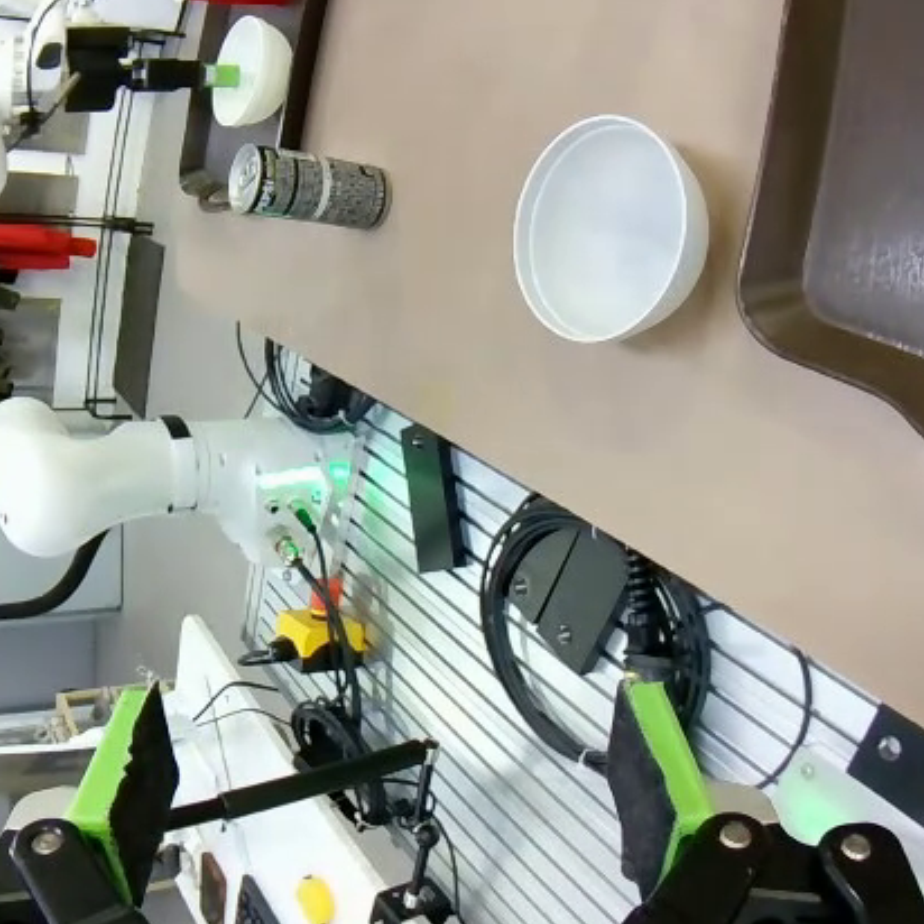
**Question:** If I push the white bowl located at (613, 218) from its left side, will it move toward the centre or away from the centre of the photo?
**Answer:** away from the centre

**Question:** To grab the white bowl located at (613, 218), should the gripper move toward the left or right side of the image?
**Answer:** right

